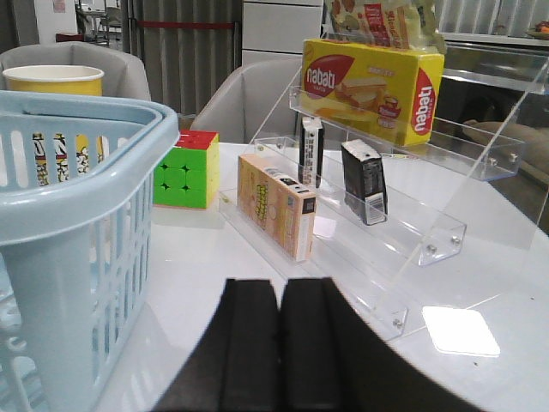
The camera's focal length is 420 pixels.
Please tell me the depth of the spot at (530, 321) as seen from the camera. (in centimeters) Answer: The depth is 42.3 cm.
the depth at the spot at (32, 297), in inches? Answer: It's 8.5 in away.
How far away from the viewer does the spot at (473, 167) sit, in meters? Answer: 0.364 m or so.
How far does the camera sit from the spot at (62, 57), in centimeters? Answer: 106.8 cm.
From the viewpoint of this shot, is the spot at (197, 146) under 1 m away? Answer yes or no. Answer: Yes.
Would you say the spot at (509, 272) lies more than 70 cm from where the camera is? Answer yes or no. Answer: No.
